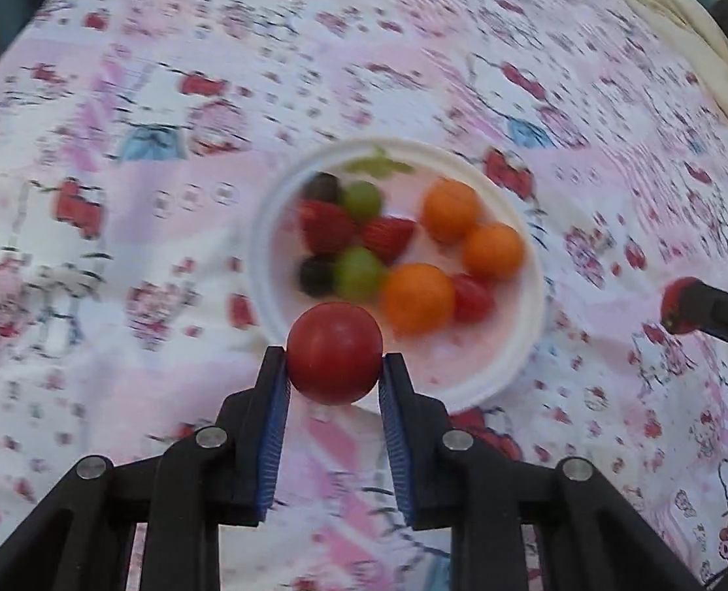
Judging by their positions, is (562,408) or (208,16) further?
(208,16)

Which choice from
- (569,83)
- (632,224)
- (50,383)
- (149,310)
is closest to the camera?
(50,383)

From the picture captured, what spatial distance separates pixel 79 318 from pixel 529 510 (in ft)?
0.815

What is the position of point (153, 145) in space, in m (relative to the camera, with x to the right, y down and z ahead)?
(-0.148, -0.105, 0.242)

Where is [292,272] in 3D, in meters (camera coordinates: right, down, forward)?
(-0.044, -0.014, 0.245)

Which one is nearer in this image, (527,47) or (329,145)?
(329,145)

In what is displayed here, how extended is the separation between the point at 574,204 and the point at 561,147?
6.9 cm

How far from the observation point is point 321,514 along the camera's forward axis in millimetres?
190

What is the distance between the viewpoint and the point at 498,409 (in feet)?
0.771

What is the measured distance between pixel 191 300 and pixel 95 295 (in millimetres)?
66

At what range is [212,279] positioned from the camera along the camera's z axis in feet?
0.757

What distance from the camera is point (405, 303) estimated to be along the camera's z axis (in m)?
0.226

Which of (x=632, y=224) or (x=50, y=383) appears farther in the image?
(x=632, y=224)

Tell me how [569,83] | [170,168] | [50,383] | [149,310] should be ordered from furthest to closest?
[569,83]
[170,168]
[149,310]
[50,383]

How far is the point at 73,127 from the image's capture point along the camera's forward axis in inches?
8.86

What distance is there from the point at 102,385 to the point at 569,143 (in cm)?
41.9

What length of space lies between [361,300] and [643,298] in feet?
0.802

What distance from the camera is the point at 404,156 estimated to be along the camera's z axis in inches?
11.39

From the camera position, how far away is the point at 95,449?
6.58 inches

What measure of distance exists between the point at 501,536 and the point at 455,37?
476 mm

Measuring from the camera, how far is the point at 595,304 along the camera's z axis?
0.272 meters

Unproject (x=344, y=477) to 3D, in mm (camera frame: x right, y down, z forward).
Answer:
(-9, 100, 205)

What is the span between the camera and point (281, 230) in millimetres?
249
